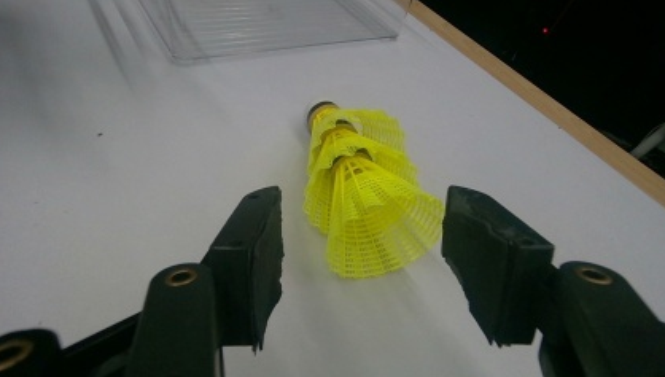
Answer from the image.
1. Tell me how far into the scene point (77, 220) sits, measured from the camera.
It's roughly 17.7cm from the lens.
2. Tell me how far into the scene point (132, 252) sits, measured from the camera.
It's roughly 17.3cm from the lens.
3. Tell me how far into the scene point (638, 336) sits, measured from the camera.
It's roughly 5.1cm from the lens.
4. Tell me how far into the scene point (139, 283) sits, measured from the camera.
It's roughly 16.4cm from the lens.
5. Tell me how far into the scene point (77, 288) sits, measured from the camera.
It's roughly 15.6cm from the lens.
